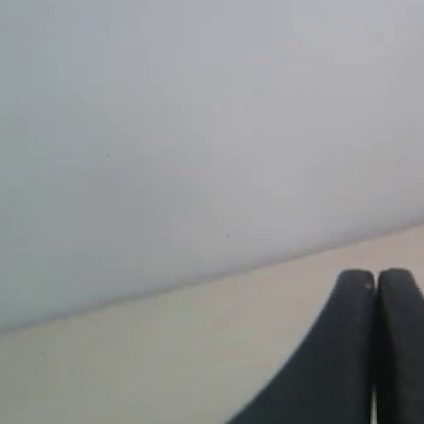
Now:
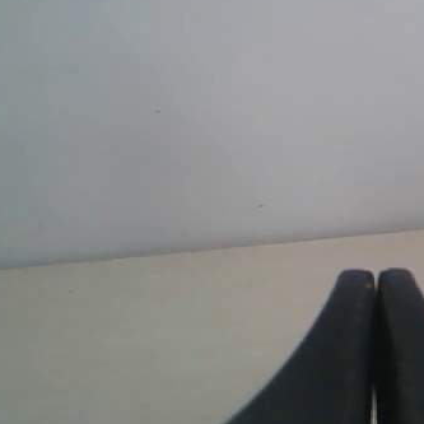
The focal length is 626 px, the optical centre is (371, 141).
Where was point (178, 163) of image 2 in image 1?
[140, 203]
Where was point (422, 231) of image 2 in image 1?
[395, 234]
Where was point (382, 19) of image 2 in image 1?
[324, 30]
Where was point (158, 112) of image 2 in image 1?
[111, 155]
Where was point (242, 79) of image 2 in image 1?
[192, 109]
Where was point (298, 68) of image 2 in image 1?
[247, 90]
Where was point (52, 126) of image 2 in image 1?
[4, 185]
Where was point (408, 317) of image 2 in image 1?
on the gripper
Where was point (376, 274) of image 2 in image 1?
on the gripper
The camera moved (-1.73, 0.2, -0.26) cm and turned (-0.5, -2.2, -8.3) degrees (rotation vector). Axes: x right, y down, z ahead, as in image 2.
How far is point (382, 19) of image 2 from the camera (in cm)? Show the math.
Same point in image 1: (324, 30)
Lens distortion: small
Corrected for the turn = (324, 30) rotated by (0.5, 2.2, 8.3) degrees = (365, 21)
Shift in x = 365 - 382 = -17 px
Pixels from centre = 365 - 371 = -6 px
Depth = (focal length × move right - pixels from centre × move ahead) / shift = (626 × (-1.73) - (-6) × (-0.26)) / (-17) = (-1082.98 - 1.56) / (-17) = -1084.54 / (-17) = 63.8 cm
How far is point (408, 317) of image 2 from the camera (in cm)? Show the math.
Same point in image 1: it moves with the camera, so can't triangulate
Depth by eye ≈ 9.6 cm
